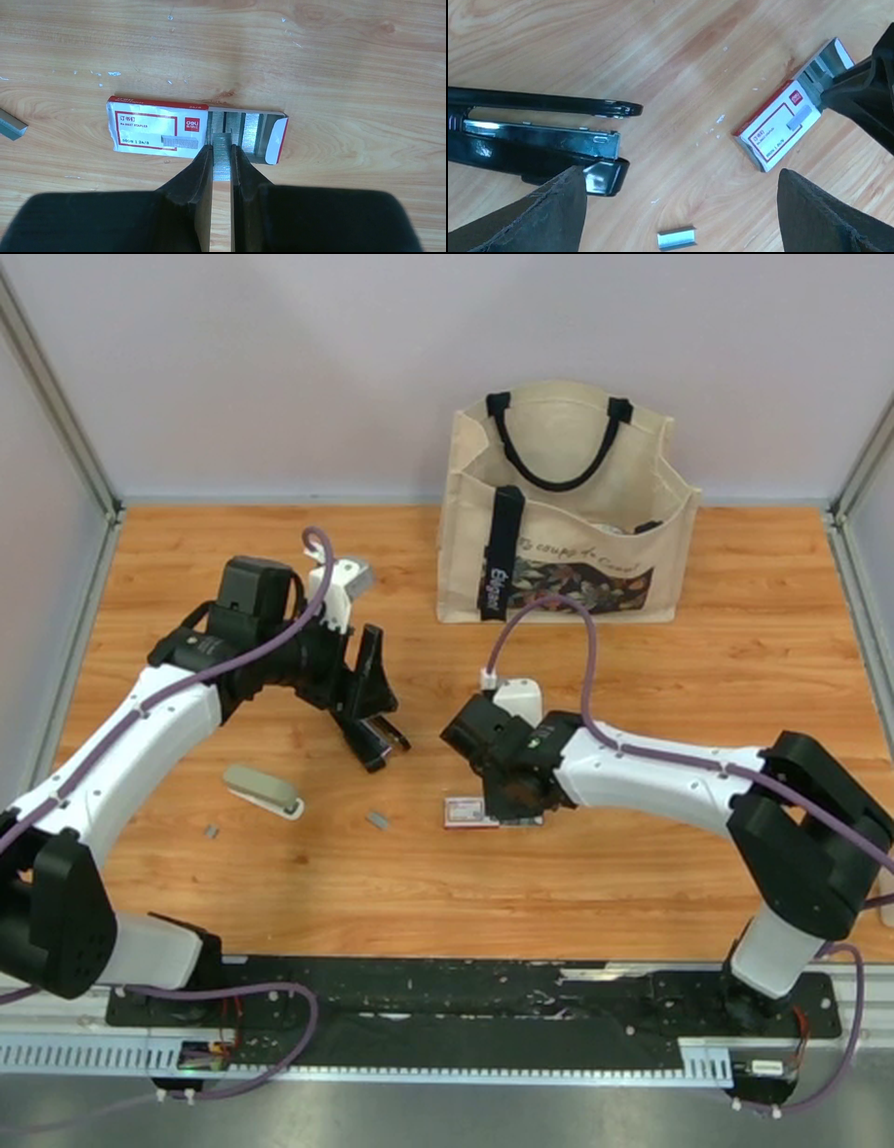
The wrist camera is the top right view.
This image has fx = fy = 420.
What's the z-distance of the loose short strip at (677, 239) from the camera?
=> 31.6 centimeters
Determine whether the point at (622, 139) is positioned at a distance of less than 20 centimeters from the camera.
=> no
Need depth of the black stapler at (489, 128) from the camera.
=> 25.2 centimeters
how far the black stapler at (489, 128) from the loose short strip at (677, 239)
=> 15.4 centimeters
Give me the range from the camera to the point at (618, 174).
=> 27.6 centimeters
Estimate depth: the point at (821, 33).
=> 35.0 centimeters
